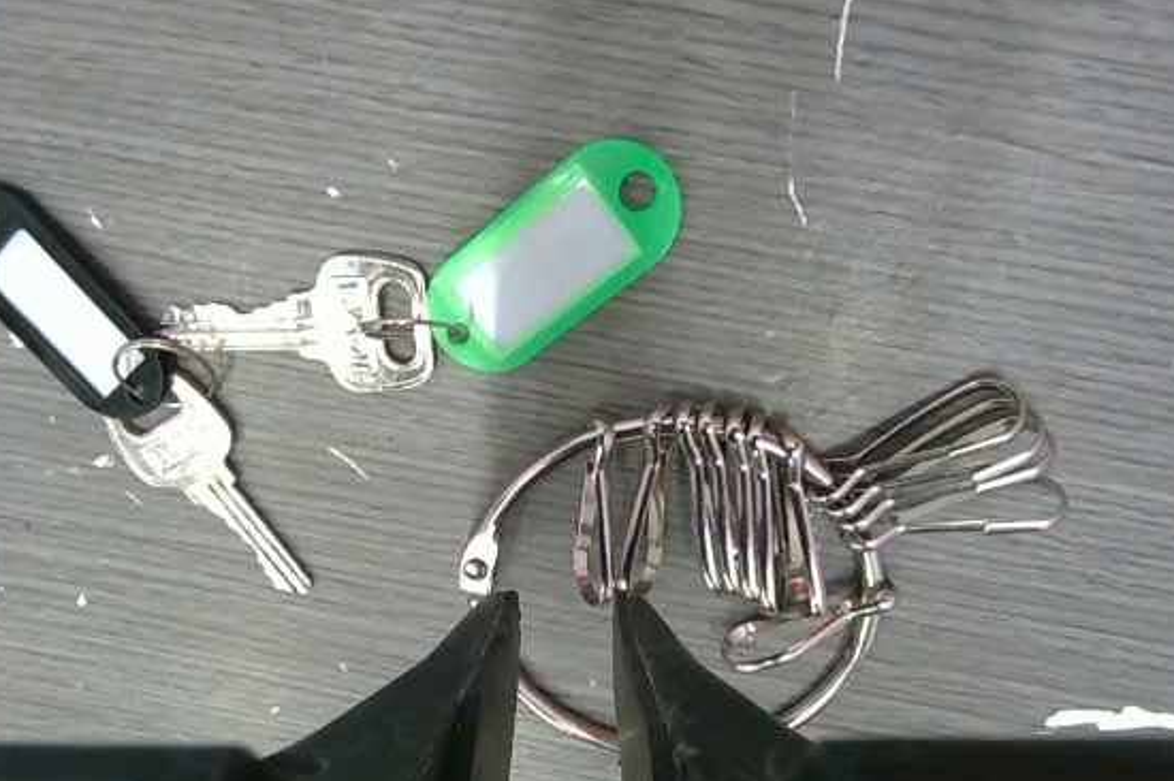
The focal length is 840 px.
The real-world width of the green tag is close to 2.2 centimeters.
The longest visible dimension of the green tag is 4.9 centimeters.
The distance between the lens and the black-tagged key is 14.9 centimeters.
